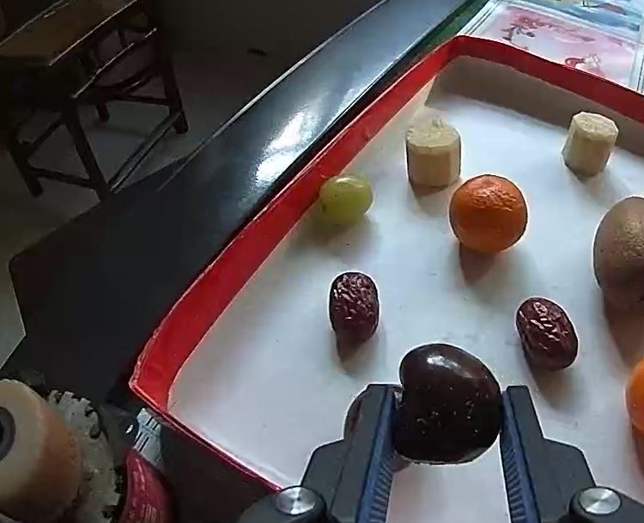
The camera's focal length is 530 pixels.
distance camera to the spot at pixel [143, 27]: 128cm
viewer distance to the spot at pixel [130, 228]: 27cm
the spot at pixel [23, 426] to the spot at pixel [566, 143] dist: 29cm
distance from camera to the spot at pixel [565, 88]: 30cm
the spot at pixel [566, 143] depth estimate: 27cm
